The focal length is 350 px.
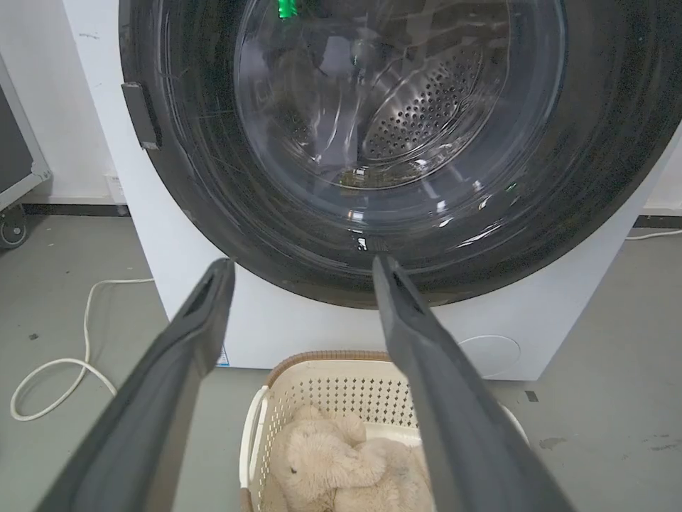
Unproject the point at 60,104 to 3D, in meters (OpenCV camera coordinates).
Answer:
(-0.751, -0.407, 0.845)

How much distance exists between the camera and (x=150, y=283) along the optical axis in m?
0.81

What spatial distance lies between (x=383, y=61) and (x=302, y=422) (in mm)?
444

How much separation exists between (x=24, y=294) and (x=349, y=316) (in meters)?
0.82

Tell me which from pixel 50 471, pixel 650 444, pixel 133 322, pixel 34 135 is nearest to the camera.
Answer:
pixel 50 471

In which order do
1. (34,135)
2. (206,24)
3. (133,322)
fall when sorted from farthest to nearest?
1. (34,135)
2. (133,322)
3. (206,24)

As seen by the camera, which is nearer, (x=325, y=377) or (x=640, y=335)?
(x=325, y=377)

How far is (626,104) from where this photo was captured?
0.981ft

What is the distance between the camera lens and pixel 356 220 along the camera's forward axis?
0.42 metres

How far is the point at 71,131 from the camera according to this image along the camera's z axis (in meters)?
0.89

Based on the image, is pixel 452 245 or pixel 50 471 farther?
pixel 50 471

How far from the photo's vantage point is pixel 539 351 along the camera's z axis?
0.56 m

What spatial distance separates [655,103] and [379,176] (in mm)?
254

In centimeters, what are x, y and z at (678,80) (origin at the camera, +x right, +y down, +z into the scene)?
(27.0, -14.1, 27.7)

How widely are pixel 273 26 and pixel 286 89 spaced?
0.06m

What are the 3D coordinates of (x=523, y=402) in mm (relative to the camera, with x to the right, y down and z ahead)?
(308, 247, 609)

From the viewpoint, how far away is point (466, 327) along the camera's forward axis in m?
0.52

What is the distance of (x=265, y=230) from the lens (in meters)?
0.38

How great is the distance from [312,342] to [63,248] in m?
0.84

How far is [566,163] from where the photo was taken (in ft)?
1.10

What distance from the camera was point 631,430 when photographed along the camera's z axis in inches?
22.57

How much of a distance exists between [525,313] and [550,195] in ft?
0.70

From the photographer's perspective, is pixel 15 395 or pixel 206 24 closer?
pixel 206 24
